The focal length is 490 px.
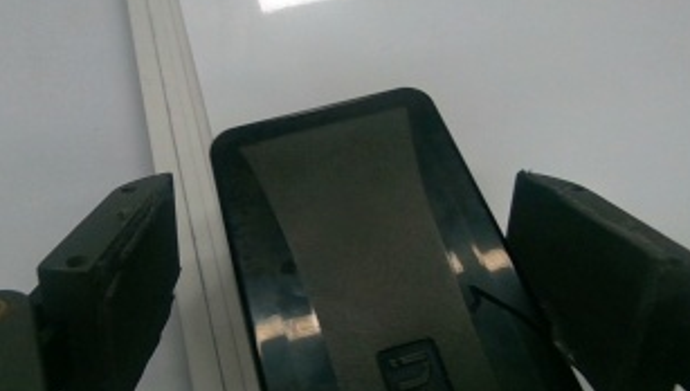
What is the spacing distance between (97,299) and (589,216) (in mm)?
71

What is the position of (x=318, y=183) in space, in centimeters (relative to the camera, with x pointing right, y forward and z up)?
(-0.5, 9.4, 0.2)

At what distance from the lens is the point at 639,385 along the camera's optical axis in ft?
0.23

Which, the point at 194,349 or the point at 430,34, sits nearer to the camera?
the point at 194,349

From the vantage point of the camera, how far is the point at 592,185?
13.5 cm

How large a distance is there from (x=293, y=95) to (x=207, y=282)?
2.43 inches

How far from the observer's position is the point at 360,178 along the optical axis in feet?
0.31

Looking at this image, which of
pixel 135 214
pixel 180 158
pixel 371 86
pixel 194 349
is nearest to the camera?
pixel 135 214

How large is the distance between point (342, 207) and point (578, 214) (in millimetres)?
39

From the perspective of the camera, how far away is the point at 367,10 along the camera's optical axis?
16.2 centimetres

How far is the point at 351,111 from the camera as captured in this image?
0.10 metres

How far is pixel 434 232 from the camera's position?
0.09 m

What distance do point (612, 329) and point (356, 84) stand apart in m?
0.10

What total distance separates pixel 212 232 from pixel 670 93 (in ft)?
0.45

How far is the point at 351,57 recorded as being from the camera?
5.99 inches

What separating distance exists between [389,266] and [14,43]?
6.17 inches

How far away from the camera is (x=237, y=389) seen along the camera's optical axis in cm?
10.0

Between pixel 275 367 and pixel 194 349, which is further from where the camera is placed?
pixel 194 349

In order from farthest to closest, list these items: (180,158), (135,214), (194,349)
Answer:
1. (180,158)
2. (194,349)
3. (135,214)

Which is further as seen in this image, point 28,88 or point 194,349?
point 28,88

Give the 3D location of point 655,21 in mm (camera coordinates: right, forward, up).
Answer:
(98, 166, 55)

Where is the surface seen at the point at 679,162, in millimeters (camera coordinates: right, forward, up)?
(89, 140, 9)

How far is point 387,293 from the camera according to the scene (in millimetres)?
85
